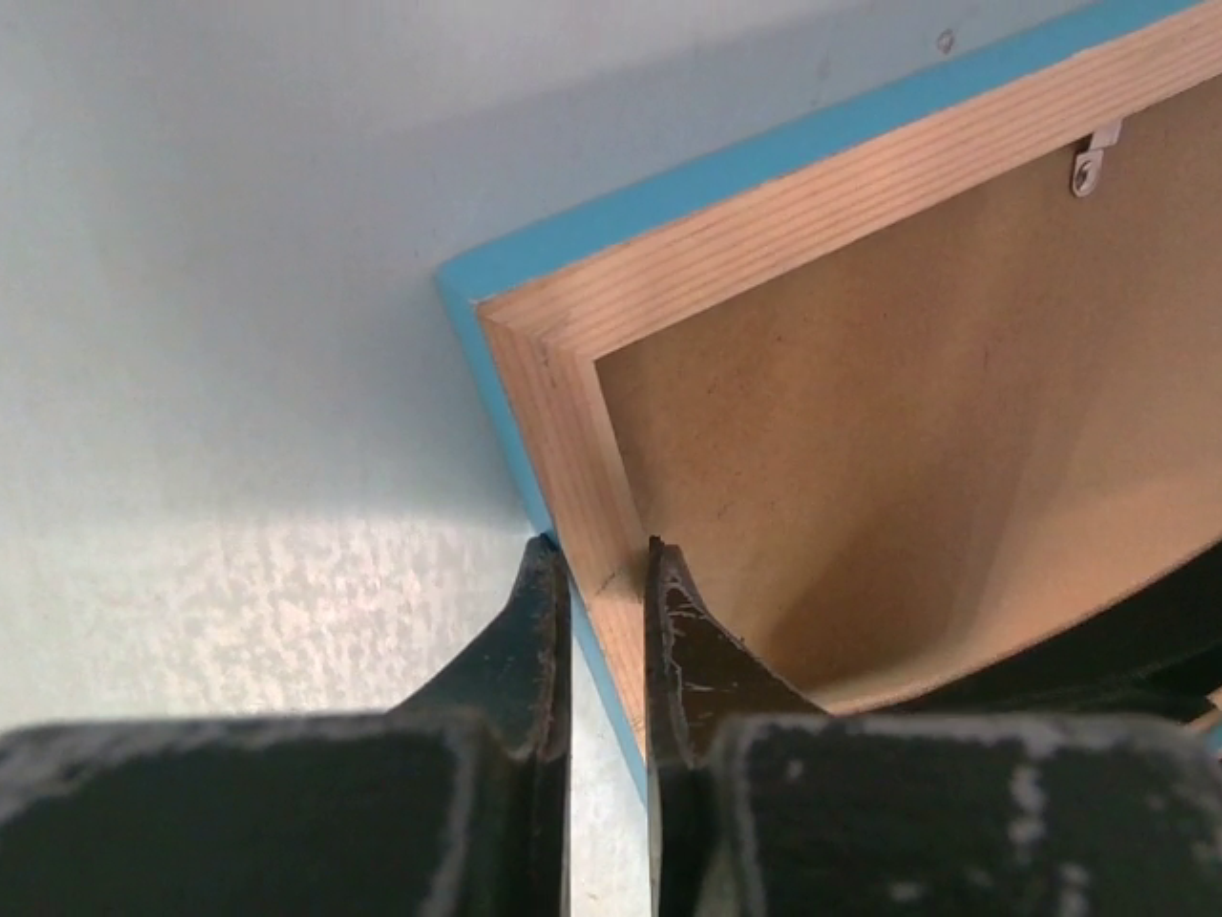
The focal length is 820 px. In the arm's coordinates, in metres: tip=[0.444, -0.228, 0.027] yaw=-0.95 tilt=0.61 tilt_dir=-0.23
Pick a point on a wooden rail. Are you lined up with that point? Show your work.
Wooden rail: pixel (737, 241)
Spot straight below the gripper: (600, 530)
Offset right in the picture ~ 0.018 m
Offset up in the picture ~ 0.056 m
Picture right, in the arm's axes = (cos(yaw), sin(yaw)) = (cos(-0.95), sin(-0.95)) = (0.582, -0.813)
Picture up, in the arm's axes = (-sin(yaw), cos(yaw)) = (0.813, 0.582)
Move = offset right * picture right + offset up * picture up = 0.018 * (0.582, -0.813) + 0.056 * (0.813, 0.582) = (0.056, 0.018) m
Target = tip + move = (0.444, -0.228) + (0.056, 0.018) = (0.500, -0.210) m
Distance to move = sqrt(0.056**2 + 0.018**2) = 0.059 m
Lined up (within 0.02 m)? 0.059 >= 0.02, so no
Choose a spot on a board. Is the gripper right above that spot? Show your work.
Board: pixel (965, 381)
Spot straight below the gripper: (600, 530)
Offset right in the picture ~ 0.086 m
Offset up in the picture ~ 0.016 m
Picture right, in the arm's axes = (cos(yaw), sin(yaw)) = (cos(-0.95), sin(-0.95)) = (0.582, -0.813)
Picture up, in the arm's axes = (-sin(yaw), cos(yaw)) = (0.813, 0.582)
Move = offset right * picture right + offset up * picture up = 0.086 * (0.582, -0.813) + 0.016 * (0.813, 0.582) = (0.063, -0.061) m
Target = tip + move = (0.444, -0.228) + (0.063, -0.061) = (0.507, -0.289) m
Distance to move = sqrt(0.063**2 + (-0.061)**2) = 0.088 m
Lined up (within 0.02 m)? 0.088 >= 0.02, so no
